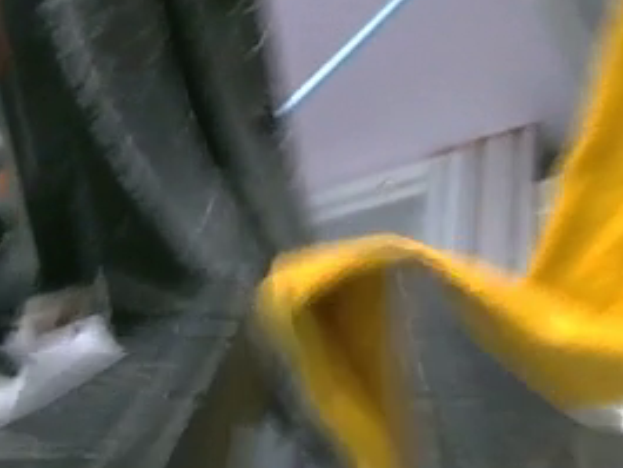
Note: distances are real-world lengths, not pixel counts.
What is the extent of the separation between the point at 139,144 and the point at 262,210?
1.20 inches

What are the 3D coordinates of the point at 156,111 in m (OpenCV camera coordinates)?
(-0.034, -0.027, 0.204)

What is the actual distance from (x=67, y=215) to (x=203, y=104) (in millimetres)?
50

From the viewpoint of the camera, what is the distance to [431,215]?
0.724m

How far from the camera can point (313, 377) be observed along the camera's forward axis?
190 mm

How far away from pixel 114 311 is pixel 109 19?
7.4 cm

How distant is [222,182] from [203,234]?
1.3 cm

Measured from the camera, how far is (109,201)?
0.733 feet

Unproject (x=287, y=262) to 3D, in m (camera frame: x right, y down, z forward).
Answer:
(-0.005, 0.006, 0.204)

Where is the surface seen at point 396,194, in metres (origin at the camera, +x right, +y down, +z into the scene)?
(0.070, -0.034, 0.759)

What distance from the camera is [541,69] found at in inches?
26.62

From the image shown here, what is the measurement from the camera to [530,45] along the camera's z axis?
0.659m

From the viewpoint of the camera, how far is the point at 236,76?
0.213 metres

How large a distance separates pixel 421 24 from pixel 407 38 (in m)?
0.017

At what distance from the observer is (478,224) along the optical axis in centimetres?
69.0

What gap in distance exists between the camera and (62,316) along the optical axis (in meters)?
0.248

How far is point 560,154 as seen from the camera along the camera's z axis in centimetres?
69.9
